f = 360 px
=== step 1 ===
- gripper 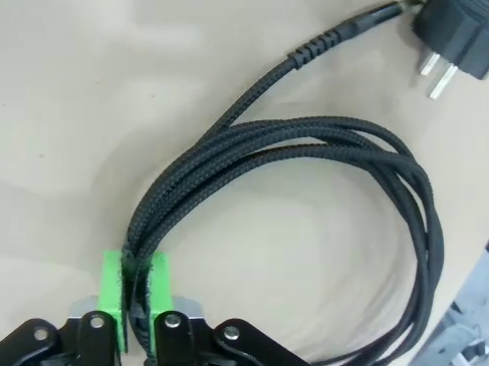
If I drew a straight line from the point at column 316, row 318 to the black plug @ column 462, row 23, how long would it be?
158 mm
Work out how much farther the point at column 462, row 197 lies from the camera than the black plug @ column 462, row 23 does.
66 mm
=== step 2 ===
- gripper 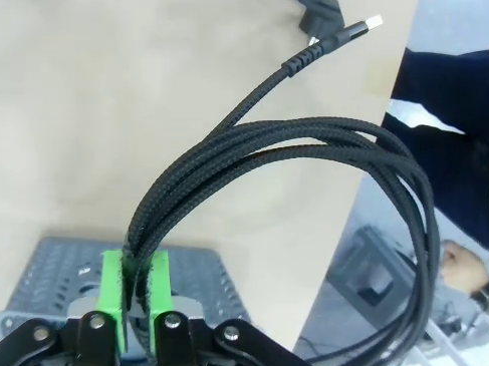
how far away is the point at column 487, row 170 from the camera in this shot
491 mm
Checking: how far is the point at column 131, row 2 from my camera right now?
269 mm
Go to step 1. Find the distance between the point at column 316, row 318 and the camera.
186 mm
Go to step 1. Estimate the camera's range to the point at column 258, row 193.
148 mm
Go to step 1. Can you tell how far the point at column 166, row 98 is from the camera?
125 mm
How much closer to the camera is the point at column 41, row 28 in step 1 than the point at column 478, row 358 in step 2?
1803 mm
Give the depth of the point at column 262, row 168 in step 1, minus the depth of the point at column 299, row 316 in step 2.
-308 mm
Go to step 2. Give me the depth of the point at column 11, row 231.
321 mm
